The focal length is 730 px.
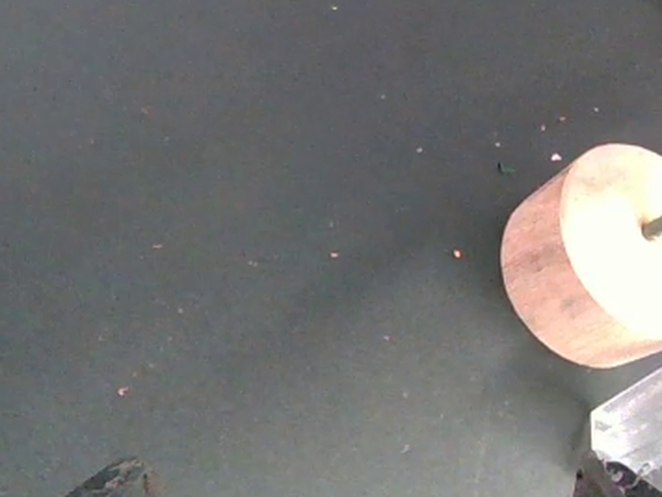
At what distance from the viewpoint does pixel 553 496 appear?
0.310m

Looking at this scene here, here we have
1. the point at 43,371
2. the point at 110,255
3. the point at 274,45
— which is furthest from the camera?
the point at 274,45

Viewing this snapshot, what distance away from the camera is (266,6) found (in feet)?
1.173

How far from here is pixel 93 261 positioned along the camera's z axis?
11.31 inches

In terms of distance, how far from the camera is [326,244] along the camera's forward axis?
0.321 metres

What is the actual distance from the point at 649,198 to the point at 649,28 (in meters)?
0.178

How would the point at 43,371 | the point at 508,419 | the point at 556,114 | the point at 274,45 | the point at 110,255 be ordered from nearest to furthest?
1. the point at 43,371
2. the point at 110,255
3. the point at 508,419
4. the point at 274,45
5. the point at 556,114

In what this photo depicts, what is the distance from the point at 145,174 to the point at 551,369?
0.656 ft

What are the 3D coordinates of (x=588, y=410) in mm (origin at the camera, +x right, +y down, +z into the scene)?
(119, 75, 332)

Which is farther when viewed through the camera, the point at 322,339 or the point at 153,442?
the point at 322,339

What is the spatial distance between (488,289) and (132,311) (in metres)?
0.158

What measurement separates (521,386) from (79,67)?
0.237 m

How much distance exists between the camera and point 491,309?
0.335 metres

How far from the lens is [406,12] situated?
1.264 ft

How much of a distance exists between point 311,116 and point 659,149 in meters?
0.208

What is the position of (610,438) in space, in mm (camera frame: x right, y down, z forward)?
(122, 82, 311)

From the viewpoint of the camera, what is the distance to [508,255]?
340 millimetres

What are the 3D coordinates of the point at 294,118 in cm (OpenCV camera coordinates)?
(-1.6, -6.0, 33.9)

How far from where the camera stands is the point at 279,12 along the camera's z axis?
0.359 meters

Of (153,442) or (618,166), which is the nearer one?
(153,442)

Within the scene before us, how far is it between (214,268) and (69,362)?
66 millimetres

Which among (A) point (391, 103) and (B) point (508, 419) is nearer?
(B) point (508, 419)

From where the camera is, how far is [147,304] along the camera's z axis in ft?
0.943
